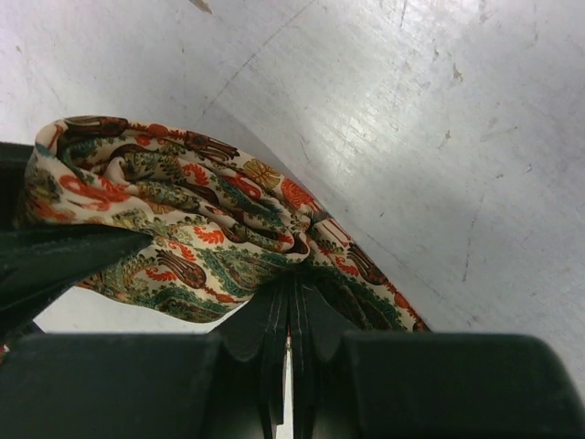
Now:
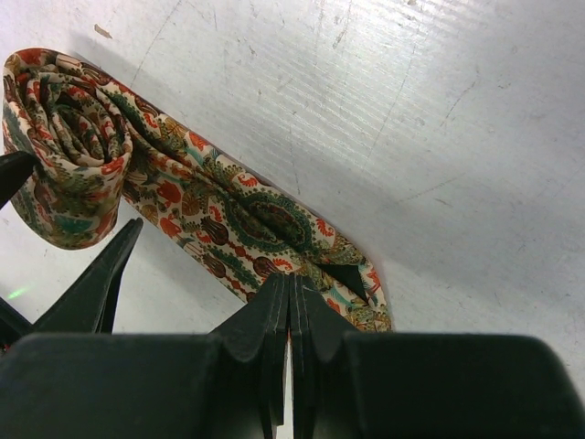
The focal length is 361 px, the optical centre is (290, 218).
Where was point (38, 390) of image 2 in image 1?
on the gripper
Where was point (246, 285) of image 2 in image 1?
hidden
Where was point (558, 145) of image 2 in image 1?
out of view
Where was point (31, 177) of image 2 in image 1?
moved
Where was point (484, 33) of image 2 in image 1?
out of view
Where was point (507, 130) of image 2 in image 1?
out of view
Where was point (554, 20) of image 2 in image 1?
out of view
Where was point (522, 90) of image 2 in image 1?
out of view
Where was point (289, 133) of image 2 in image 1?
[478, 201]
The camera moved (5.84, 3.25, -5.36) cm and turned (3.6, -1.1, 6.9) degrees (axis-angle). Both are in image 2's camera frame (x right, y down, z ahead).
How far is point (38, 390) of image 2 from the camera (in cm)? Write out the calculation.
In image 1: it moves with the camera, so can't triangulate
Estimated depth ~ 2.9 cm
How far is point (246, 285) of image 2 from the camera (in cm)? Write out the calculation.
In image 1: hidden, so can't triangulate
Estimated depth ~ 19.8 cm
